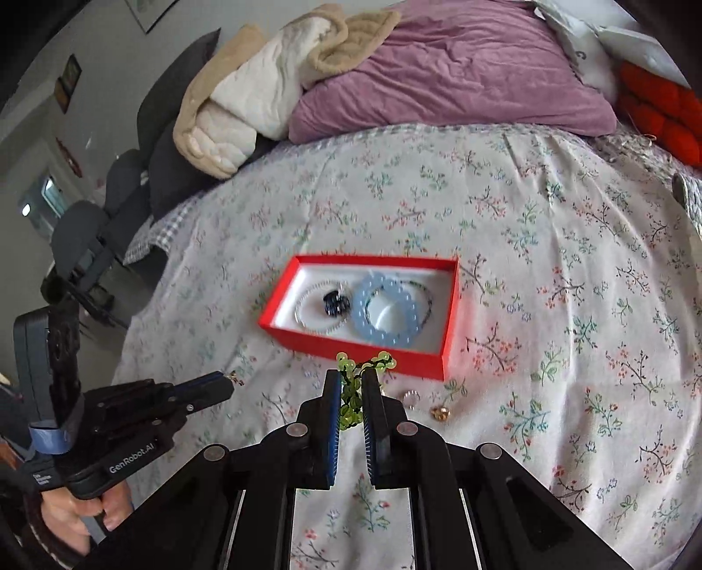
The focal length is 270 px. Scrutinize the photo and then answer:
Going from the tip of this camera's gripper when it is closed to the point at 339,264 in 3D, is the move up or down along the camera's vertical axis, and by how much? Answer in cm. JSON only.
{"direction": "up", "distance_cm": 8.4}

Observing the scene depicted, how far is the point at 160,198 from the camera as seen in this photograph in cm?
75.7

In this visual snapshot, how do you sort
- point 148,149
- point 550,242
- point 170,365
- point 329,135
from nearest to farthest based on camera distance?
point 550,242 → point 170,365 → point 329,135 → point 148,149

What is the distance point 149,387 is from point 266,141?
0.761m

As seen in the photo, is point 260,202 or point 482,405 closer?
point 482,405

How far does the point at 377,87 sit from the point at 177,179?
0.713 m

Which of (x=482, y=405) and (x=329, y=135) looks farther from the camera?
(x=329, y=135)

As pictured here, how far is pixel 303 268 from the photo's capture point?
30.2cm

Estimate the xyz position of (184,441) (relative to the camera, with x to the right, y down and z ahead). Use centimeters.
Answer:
(-21.0, 16.6, 26.1)

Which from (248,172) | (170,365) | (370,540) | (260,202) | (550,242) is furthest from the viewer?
(248,172)

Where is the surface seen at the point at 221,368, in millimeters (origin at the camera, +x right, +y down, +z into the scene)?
(-165, 75, 308)

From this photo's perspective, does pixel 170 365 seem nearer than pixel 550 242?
No

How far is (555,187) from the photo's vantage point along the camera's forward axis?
0.257 m

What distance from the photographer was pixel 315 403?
0.093 m

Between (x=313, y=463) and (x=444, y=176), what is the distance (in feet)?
1.263

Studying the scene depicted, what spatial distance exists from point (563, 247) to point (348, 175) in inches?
13.11

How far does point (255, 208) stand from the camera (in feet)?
1.546

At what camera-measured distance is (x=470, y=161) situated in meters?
0.329

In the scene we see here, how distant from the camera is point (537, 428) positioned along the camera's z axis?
16.4cm

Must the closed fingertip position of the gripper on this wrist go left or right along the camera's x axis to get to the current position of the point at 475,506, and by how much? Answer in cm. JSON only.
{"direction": "right", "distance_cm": 3.0}

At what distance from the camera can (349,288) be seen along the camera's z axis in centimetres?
27.2

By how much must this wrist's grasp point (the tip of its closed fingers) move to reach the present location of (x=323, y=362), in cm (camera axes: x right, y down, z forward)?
(-3.1, 1.9, 14.6)

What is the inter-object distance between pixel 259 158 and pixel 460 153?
627 mm

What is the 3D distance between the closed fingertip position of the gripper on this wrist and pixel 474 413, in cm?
12.7

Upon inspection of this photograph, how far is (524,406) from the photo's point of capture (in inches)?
7.02

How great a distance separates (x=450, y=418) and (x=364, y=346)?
0.094 meters

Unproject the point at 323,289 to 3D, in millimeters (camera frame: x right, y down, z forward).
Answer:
(-30, -21, 284)
